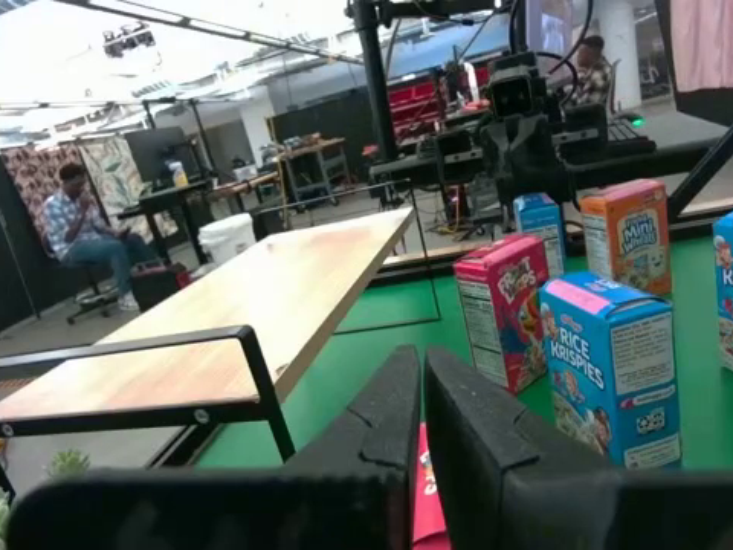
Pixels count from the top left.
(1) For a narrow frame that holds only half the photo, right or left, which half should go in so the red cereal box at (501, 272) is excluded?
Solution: left
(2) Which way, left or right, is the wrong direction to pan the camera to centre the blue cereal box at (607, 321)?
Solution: left
